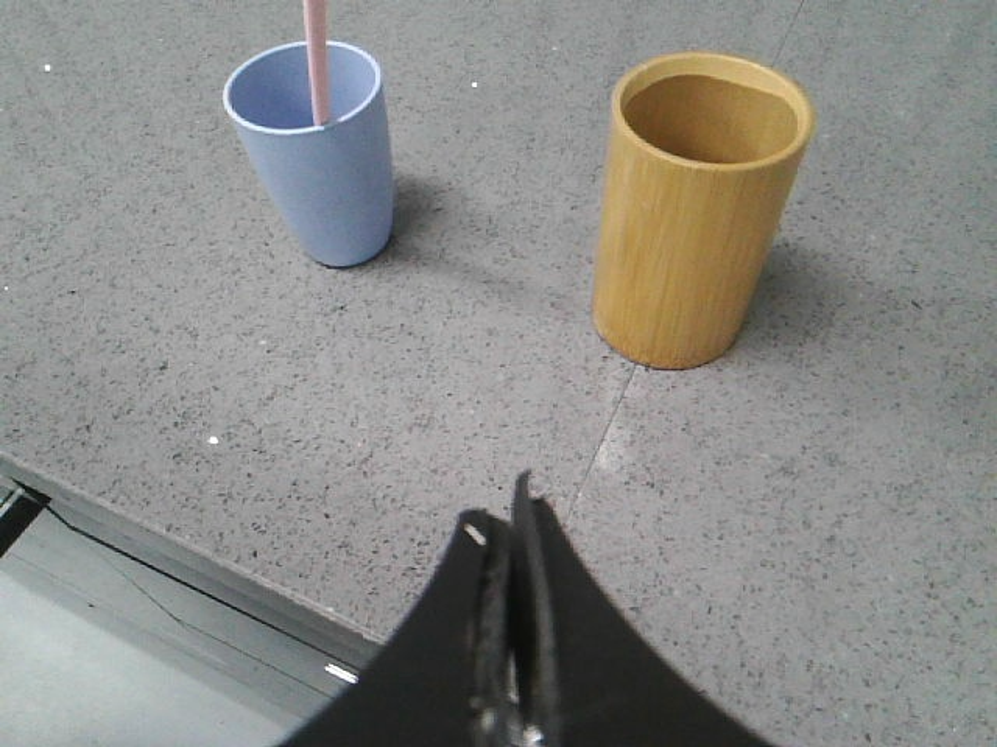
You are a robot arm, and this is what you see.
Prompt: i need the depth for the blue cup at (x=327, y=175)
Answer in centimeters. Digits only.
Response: 38.4

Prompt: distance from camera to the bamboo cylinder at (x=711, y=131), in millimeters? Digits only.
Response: 364

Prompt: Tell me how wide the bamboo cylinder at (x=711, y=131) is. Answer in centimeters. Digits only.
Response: 7.7

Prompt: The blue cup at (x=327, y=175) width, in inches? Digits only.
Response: 2.8

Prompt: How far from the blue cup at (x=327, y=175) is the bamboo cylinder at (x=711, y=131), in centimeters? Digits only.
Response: 18.7

